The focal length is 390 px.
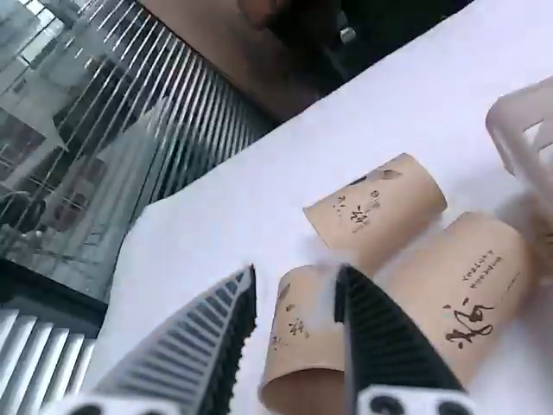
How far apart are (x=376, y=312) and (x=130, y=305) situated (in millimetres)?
484

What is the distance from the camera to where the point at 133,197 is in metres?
0.752

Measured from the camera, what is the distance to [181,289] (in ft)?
1.535

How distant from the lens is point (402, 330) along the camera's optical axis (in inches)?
3.89

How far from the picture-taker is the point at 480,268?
20.2cm

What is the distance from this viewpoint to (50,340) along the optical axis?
50.7cm

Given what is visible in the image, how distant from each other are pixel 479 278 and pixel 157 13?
3.301 feet

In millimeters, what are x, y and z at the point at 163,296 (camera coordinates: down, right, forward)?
(107, -139, 485)

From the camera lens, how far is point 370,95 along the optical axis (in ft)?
1.421

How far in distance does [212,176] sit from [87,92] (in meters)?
0.379

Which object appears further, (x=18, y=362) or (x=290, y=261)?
(x=18, y=362)

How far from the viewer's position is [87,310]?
21.38 inches

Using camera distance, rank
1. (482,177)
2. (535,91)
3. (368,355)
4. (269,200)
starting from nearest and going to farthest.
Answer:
1. (368,355)
2. (535,91)
3. (482,177)
4. (269,200)

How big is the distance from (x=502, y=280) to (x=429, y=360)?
0.138 meters

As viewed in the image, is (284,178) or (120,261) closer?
(284,178)

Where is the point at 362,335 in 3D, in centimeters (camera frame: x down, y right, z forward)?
(3.1, 2.1, 9.7)

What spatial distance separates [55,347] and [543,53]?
614mm

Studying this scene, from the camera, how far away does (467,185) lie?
291 mm

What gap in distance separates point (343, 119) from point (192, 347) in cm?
38.5

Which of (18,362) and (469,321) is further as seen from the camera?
(18,362)

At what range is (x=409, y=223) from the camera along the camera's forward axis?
270 millimetres

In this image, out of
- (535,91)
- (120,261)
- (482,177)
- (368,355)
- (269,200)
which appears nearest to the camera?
(368,355)

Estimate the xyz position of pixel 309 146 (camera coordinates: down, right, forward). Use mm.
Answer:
(-74, 39, 456)
